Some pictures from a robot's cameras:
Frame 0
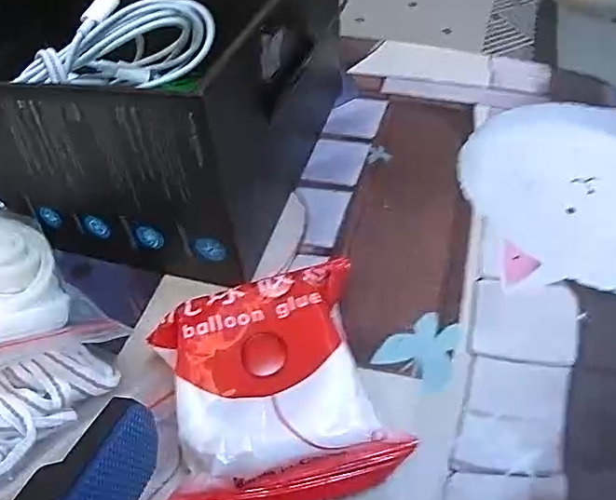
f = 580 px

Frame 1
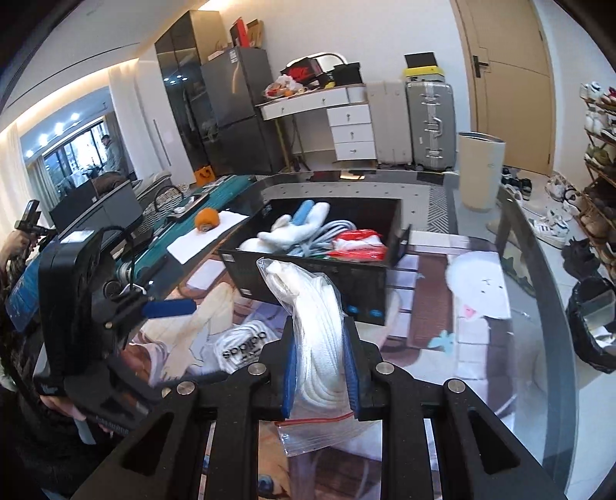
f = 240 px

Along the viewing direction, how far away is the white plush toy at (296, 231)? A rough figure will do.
252 millimetres.
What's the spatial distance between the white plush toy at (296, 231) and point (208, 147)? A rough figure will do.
About 2820 millimetres.
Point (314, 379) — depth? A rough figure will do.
That's 96 millimetres.
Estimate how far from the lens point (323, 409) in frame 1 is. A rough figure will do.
98 millimetres from the camera.
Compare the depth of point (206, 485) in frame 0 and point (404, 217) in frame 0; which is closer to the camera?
That's point (206, 485) in frame 0.
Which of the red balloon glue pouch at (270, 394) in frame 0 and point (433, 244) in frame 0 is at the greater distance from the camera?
The farther one is point (433, 244) in frame 0.
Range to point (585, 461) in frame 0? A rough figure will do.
Around 134 millimetres.
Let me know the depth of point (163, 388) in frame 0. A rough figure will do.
Somewhere near 161 millimetres.
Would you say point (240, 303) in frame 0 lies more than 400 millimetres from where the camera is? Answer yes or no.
no
